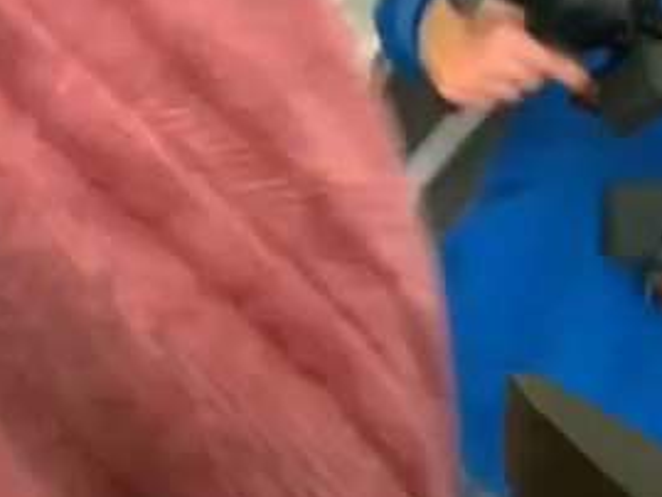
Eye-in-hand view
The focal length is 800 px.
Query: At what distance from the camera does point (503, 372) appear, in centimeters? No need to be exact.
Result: 74cm, roughly.
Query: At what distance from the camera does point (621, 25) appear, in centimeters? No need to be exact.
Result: 55cm, roughly.
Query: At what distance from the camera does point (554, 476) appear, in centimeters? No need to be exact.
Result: 9cm, roughly.
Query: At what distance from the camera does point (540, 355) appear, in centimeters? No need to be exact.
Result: 72cm, roughly.
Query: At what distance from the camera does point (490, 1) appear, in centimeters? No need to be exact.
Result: 55cm, roughly.
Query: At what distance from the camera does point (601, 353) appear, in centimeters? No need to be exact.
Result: 69cm, roughly.
